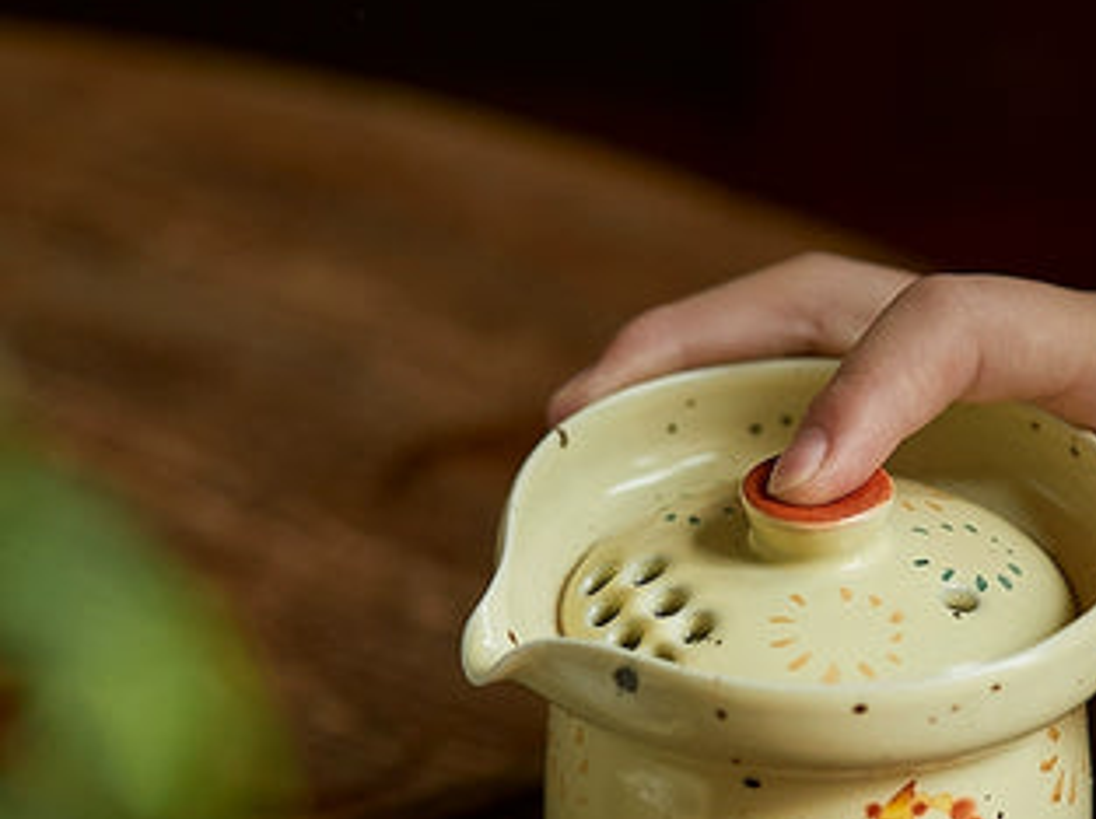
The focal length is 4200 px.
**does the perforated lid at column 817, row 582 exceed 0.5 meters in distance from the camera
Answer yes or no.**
yes

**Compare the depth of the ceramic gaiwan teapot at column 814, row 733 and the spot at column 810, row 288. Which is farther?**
I'd go with the spot at column 810, row 288.

